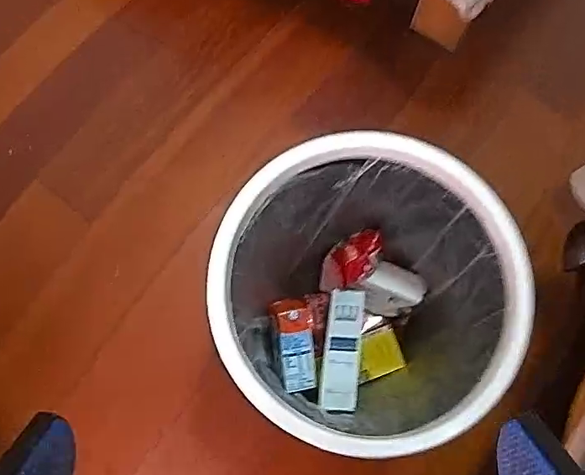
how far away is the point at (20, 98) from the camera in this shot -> 705 mm
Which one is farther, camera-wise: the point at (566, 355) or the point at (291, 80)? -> the point at (291, 80)
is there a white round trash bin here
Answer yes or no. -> yes
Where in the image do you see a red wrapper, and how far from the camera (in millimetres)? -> (352, 253), 524 mm
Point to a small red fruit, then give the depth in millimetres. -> I don't see a small red fruit.
